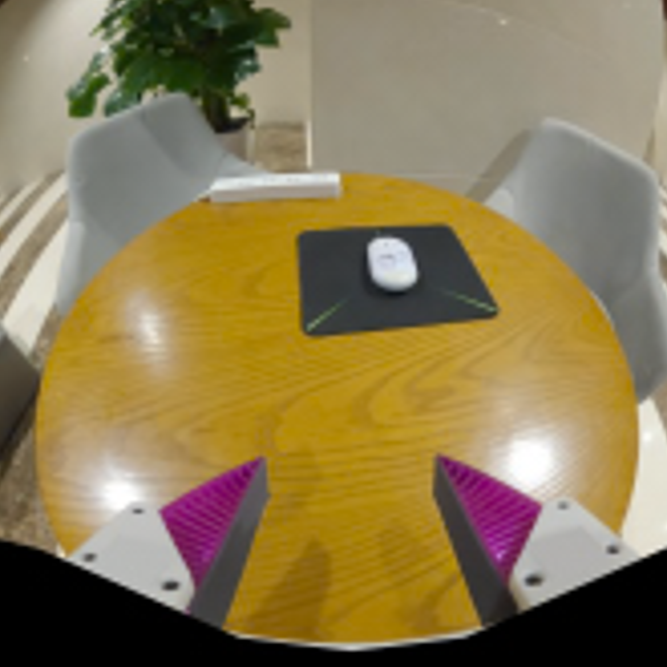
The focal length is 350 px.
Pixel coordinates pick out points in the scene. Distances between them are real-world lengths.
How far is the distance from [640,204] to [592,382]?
891 mm

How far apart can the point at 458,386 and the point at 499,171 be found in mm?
1046

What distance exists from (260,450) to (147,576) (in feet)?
0.843

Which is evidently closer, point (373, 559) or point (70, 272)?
point (373, 559)

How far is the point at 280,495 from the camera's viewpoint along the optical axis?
11.36 inches

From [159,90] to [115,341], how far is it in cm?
131.4

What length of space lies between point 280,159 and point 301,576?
2.818 metres

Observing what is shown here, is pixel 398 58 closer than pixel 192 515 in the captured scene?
No

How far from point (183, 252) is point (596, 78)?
4.627 ft

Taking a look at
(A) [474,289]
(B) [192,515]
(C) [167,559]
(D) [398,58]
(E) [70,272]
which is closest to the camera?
(C) [167,559]

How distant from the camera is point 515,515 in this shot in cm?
9.7

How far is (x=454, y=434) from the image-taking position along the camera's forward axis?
322 mm

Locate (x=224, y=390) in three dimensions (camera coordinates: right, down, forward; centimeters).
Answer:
(-11.5, 5.9, 35.8)

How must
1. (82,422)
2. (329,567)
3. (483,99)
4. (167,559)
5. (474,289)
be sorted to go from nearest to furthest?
(167,559) → (329,567) → (82,422) → (474,289) → (483,99)

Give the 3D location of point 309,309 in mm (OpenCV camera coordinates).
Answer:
(-29, -29, 426)

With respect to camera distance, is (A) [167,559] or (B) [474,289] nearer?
(A) [167,559]

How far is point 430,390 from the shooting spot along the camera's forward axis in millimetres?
354

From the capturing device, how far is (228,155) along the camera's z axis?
1.048 metres

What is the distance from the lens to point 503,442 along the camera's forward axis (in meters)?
0.312

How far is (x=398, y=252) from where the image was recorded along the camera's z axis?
45.4 cm

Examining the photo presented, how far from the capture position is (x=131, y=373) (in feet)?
1.211

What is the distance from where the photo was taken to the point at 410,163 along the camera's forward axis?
1.038 meters

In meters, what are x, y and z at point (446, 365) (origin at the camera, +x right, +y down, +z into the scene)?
(0.123, 0.035, 0.372)
